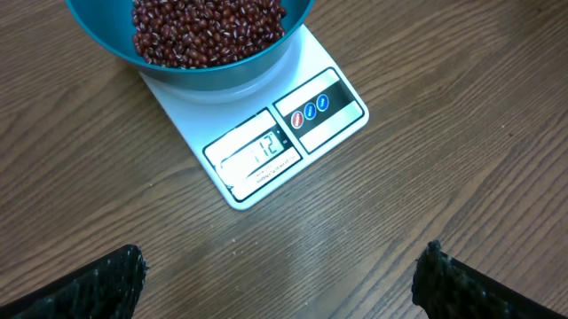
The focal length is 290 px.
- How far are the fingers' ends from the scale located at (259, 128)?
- Approx. 16.8 cm
